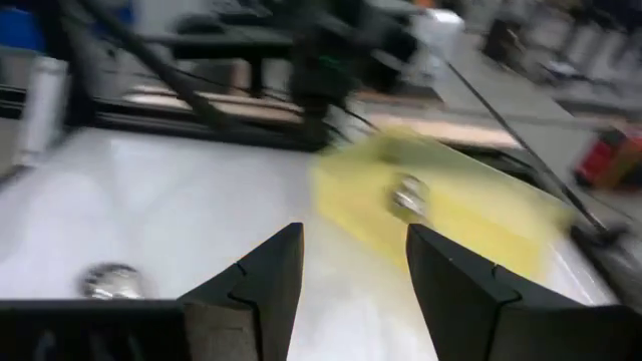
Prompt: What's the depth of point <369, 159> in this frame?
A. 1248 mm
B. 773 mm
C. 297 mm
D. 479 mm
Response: D

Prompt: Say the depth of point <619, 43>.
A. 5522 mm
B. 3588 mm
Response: B

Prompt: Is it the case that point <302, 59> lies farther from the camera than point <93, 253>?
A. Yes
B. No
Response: A

